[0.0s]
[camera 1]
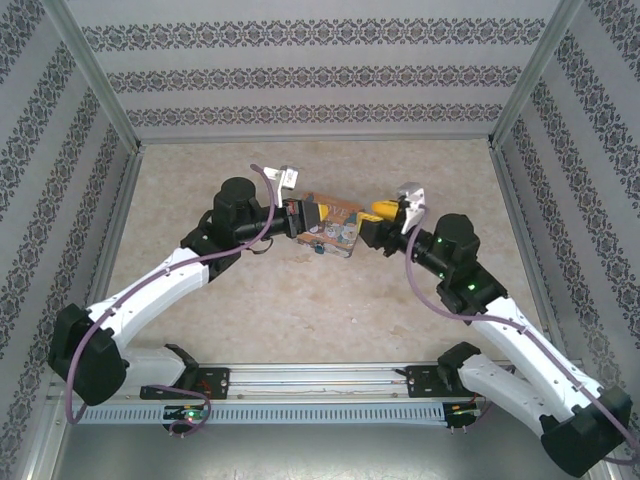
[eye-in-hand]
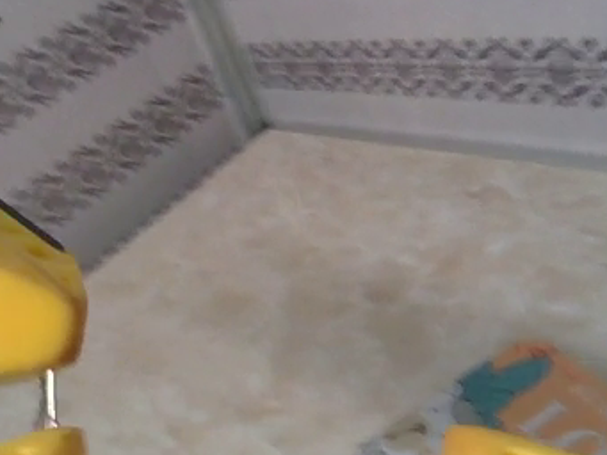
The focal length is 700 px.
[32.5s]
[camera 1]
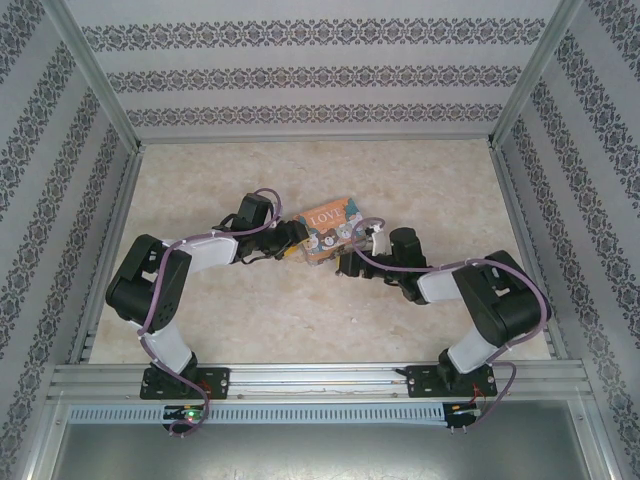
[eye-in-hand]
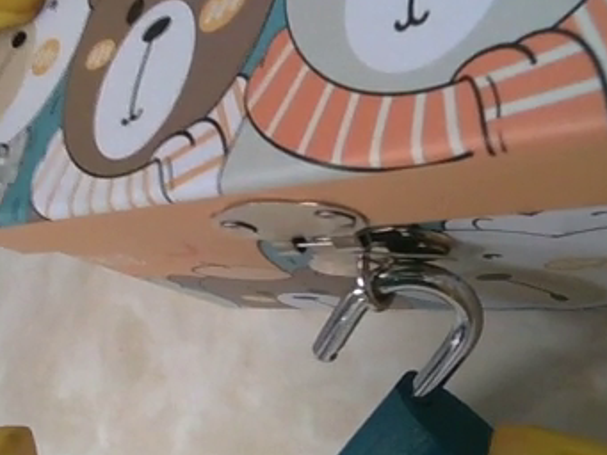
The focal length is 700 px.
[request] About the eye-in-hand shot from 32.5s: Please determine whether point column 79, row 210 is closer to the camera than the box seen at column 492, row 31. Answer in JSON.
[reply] {"answer": false}
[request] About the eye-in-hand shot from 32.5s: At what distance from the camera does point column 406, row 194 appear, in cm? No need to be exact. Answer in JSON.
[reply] {"answer_cm": 7}
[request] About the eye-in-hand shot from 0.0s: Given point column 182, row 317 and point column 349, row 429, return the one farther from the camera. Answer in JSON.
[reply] {"answer": "point column 182, row 317"}
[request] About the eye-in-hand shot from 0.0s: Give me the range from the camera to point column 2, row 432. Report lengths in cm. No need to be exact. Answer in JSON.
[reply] {"answer_cm": 61}
